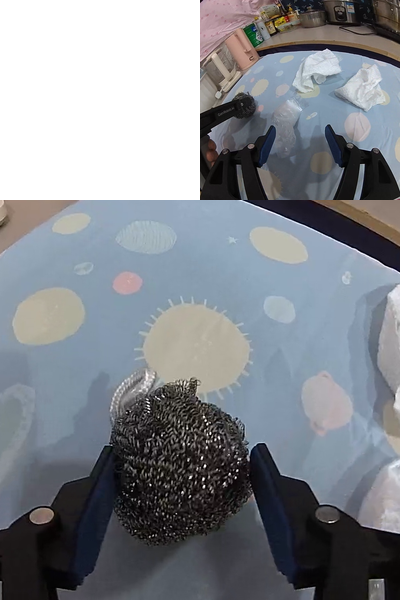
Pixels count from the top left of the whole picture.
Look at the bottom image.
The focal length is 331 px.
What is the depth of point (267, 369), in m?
0.19
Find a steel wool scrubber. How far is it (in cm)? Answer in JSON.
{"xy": [180, 473], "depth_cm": 10.0}
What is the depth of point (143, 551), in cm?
12.5
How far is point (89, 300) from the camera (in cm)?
20.1
